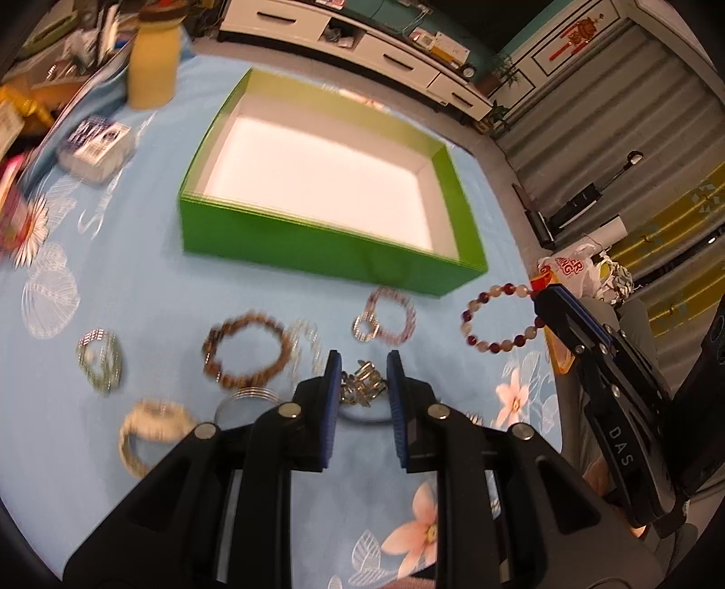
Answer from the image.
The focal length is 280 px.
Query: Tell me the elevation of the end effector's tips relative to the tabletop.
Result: 0.095 metres
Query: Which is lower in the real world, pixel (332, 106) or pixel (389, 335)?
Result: pixel (389, 335)
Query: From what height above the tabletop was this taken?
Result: 0.211 metres
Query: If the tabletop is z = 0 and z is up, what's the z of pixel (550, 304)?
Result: 0.157 metres
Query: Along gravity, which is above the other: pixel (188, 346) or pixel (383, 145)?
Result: pixel (383, 145)
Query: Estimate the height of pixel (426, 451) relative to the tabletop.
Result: 0.150 metres
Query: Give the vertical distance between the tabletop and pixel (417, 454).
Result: 0.149 metres
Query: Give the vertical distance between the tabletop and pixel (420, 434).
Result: 0.147 metres
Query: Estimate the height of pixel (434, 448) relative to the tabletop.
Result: 0.150 metres
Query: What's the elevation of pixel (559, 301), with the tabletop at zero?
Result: 0.162 metres
